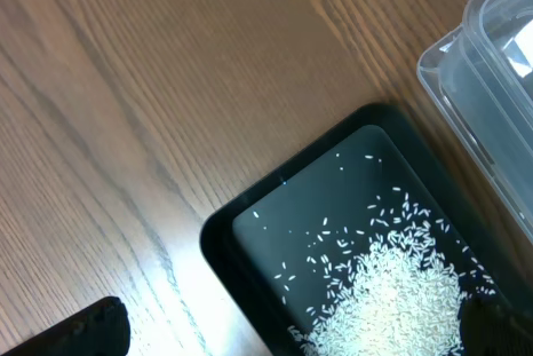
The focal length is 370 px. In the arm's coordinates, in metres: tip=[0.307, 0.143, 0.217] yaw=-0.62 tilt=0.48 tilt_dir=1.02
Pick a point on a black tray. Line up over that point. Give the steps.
Black tray: pixel (259, 234)
Where the gripper would land: (298, 230)
Error right in the picture ≈ -0.034 m
Error up in the picture ≈ -0.004 m
Picture right, in the arm's axes = (cos(yaw), sin(yaw)) = (cos(-0.62), sin(-0.62)) = (0.814, -0.581)
Picture up, in the arm's axes = (-sin(yaw), cos(yaw)) = (0.581, 0.814)
Move = error right × picture right + error up × picture up = -0.034 × (0.814, -0.581) + (-0.004) × (0.581, 0.814) = (-0.030, 0.016) m
Target = tip + move = (0.307, 0.143) + (-0.030, 0.016) = (0.277, 0.159) m
Length of the move = √((-0.030)² + 0.016²) = 0.034 m
Already lined up (within 0.02 m)? 0.034 ≥ 0.02, so no
